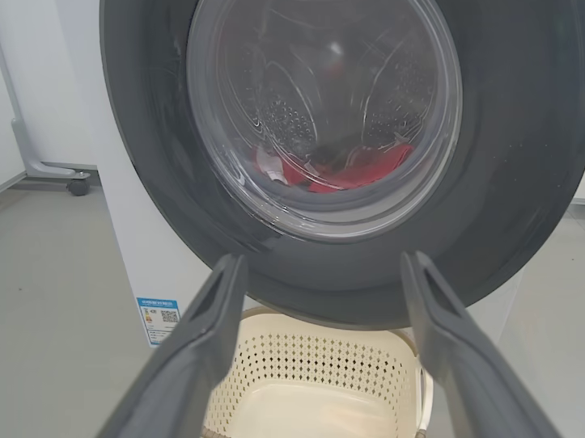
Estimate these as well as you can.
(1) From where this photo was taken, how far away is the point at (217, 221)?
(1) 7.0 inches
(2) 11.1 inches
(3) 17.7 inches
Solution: 3
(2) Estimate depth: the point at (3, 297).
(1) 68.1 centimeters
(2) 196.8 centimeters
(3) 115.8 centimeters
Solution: 1
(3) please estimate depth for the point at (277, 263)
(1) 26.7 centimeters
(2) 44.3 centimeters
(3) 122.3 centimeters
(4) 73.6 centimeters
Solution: 2
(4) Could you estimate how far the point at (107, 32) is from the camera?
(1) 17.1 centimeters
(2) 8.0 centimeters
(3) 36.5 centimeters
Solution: 3
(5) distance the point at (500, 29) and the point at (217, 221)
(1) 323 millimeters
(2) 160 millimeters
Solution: 1
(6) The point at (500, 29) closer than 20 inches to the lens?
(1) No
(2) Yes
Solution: 2
